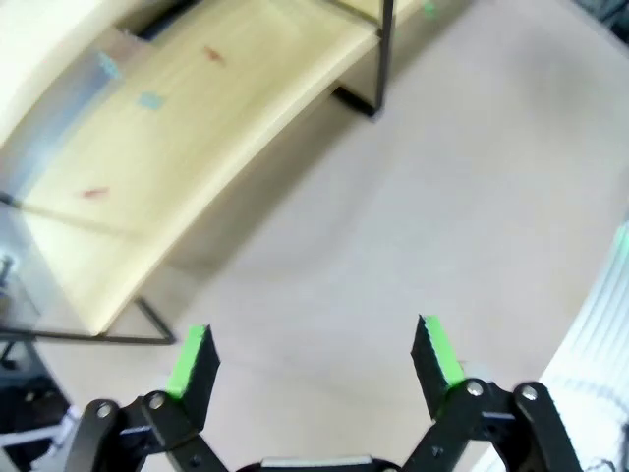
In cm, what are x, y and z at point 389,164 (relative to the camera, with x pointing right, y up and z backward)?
(9.7, 9.9, -44.7)

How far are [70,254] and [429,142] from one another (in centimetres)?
44.5

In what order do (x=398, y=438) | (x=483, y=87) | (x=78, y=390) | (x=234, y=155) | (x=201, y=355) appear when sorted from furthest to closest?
1. (x=483, y=87)
2. (x=78, y=390)
3. (x=398, y=438)
4. (x=234, y=155)
5. (x=201, y=355)

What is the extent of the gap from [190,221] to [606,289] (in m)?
0.703

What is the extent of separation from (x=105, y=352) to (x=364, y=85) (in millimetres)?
524

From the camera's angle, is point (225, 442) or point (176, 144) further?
point (225, 442)

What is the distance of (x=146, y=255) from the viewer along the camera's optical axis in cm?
27.7

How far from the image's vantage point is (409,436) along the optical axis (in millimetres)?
370

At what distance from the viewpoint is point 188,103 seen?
0.996 ft

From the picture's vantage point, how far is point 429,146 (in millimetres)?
448

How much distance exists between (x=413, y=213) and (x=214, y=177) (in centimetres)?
25.2

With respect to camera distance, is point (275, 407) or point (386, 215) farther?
point (386, 215)

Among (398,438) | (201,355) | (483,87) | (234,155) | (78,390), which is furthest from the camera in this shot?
(483,87)

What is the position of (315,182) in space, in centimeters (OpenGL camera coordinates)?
(0.2, 7.5, -44.9)

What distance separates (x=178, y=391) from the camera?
3.92 inches

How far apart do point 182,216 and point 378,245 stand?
0.238 meters

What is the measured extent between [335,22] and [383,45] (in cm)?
5.6

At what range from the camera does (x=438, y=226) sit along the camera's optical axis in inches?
16.71

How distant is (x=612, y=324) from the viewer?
1.620 feet

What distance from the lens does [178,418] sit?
88 millimetres

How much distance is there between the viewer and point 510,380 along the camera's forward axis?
0.374 m

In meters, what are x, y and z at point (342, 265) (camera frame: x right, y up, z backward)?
(0.033, -0.028, -0.424)
